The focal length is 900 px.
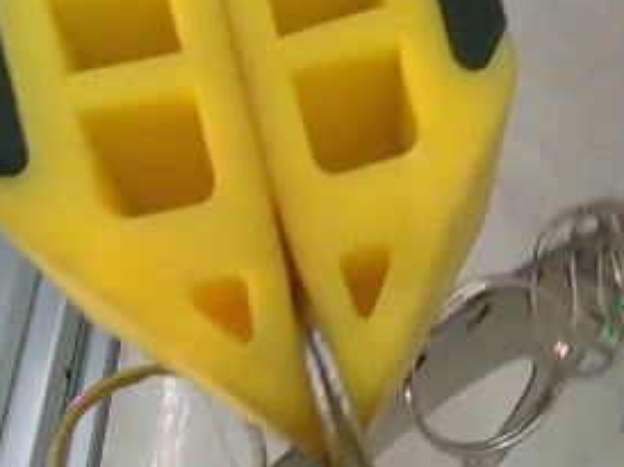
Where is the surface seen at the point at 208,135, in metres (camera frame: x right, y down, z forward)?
(-0.009, -0.009, 0.080)

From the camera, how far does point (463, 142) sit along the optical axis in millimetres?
80

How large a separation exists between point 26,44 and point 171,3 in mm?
13

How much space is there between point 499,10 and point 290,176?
25mm

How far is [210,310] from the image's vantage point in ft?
0.264

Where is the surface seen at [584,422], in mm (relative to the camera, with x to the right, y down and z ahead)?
(78, 54, 254)

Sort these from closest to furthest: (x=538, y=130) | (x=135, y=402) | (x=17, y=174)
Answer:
(x=17, y=174)
(x=135, y=402)
(x=538, y=130)

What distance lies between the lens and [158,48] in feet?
0.284

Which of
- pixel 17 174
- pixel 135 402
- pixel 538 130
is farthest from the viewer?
pixel 538 130

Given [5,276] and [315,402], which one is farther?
[5,276]

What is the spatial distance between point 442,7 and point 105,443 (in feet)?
0.741

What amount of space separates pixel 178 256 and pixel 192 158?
0.011m

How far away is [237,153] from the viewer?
0.263 feet

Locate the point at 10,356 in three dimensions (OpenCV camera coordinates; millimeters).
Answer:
(-97, 39, 299)

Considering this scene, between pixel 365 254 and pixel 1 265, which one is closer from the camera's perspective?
pixel 365 254

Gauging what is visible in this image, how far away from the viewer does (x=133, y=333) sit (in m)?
0.083

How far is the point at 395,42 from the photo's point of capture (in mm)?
80

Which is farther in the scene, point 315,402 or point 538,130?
point 538,130

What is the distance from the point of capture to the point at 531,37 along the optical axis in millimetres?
336

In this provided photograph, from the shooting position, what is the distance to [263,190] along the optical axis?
0.080 m

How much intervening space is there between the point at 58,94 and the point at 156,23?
0.012 m

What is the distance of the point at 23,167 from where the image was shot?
0.080 meters
